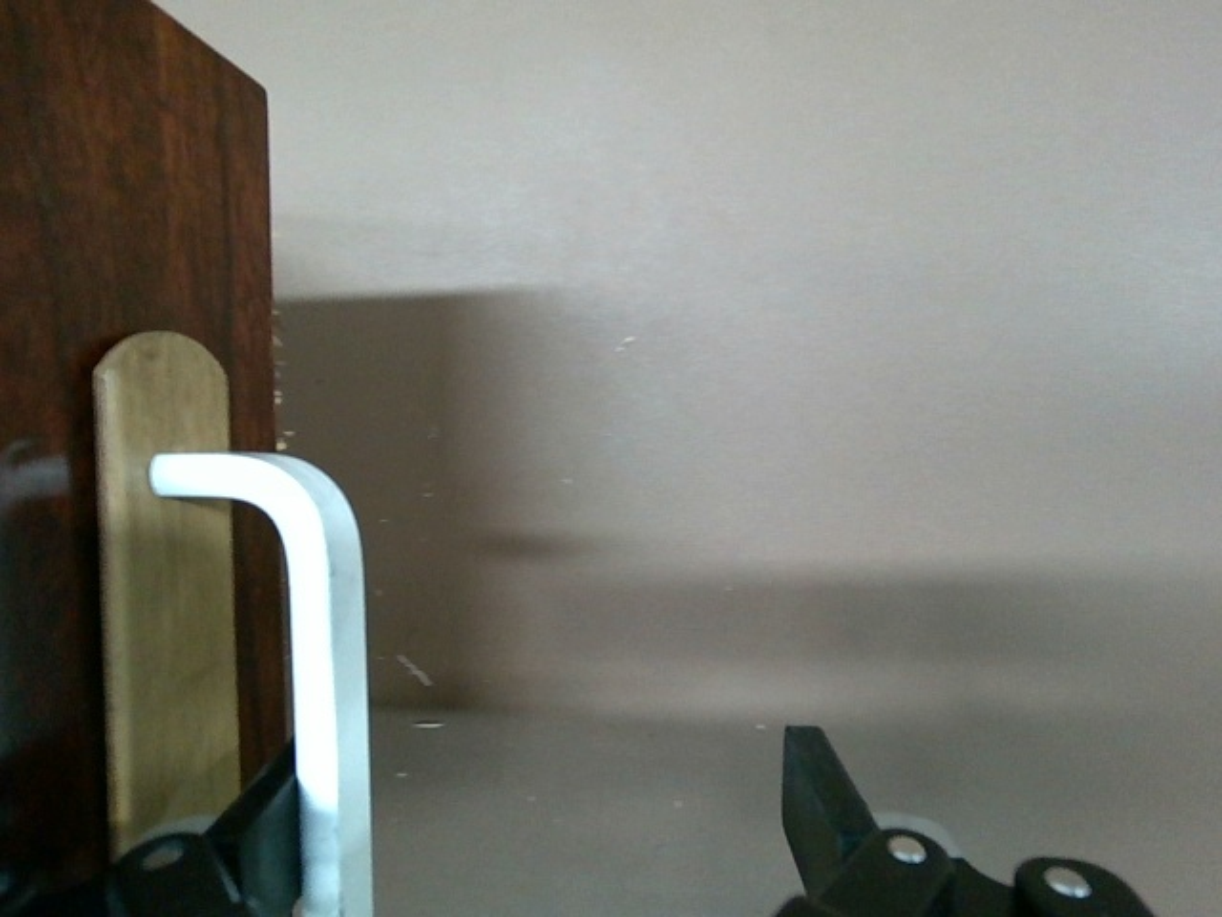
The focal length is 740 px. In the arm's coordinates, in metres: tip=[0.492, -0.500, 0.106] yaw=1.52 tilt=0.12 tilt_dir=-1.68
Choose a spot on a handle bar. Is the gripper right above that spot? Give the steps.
Handle bar: at (319, 631)
Where the gripper would land: (626, 608)
Gap right in the picture: about -0.032 m
Gap up in the picture: about 0.039 m, after correcting for the viewing angle (in raw pixels, the point is below the landing spot)
Picture right, in the arm's axes = (cos(yaw), sin(yaw)) = (cos(1.52), sin(1.52)) = (0.051, 0.999)
Picture up, in the arm's axes = (-sin(yaw), cos(yaw)) = (-0.999, 0.051)
Move = gap right * picture right + gap up * picture up = -0.032 * (0.051, 0.999) + 0.039 * (-0.999, 0.051) = (-0.041, -0.030) m
Goal = tip + move = (0.492, -0.500) + (-0.041, -0.030) = (0.451, -0.530) m
Length of the move = sqrt((-0.041)^2 + (-0.030)^2) = 0.051 m
Lined up (within 0.02 m)? 0.051 >= 0.02, so no
